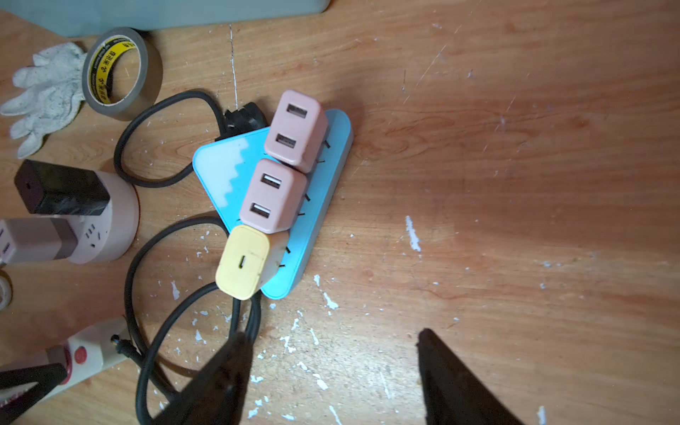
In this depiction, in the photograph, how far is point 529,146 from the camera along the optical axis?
0.175 m

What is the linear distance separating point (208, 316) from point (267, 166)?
0.615ft

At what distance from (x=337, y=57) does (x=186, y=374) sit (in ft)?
1.104

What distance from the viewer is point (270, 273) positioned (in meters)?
0.170

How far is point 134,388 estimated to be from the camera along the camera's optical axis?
0.270 m

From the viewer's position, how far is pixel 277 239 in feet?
0.522

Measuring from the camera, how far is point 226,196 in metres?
0.196

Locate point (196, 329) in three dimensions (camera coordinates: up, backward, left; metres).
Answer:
(-0.120, -0.251, 0.143)

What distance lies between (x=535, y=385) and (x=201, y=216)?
1.020 ft

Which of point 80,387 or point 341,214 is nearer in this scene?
point 341,214

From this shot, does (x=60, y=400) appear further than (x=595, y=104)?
Yes

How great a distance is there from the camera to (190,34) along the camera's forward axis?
0.916 ft

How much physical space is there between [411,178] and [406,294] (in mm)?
89

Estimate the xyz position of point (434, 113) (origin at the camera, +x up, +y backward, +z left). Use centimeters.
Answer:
(7.2, -19.5, -8.4)

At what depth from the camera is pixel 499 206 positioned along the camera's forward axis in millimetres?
178

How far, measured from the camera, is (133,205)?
10.94 inches

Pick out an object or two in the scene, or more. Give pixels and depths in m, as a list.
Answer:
- round pink socket (114, 220): 0.258 m
- yellow plug (244, 262): 0.149 m
- blue triangular socket (316, 206): 0.187 m

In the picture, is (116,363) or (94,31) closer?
(116,363)
